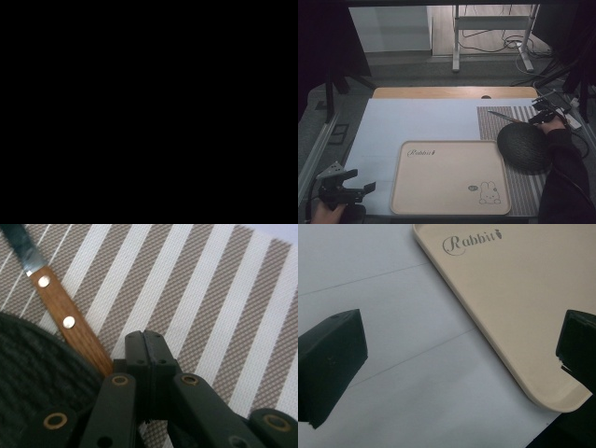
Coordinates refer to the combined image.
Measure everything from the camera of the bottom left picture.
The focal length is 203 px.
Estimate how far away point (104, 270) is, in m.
0.119
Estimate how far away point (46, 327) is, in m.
0.115
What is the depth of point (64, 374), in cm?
9.1
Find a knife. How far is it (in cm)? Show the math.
Pixel: (62, 311)
Edge pixels: (45, 304), (65, 291)
Apparent size = √((65 − 45)² + (304 − 291)²) = 24 px
Actual size ≈ 1.3 cm
Distance = focal length × actual size ÷ apparent size = 203 × 1.3 ÷ 24 = 11.0 cm
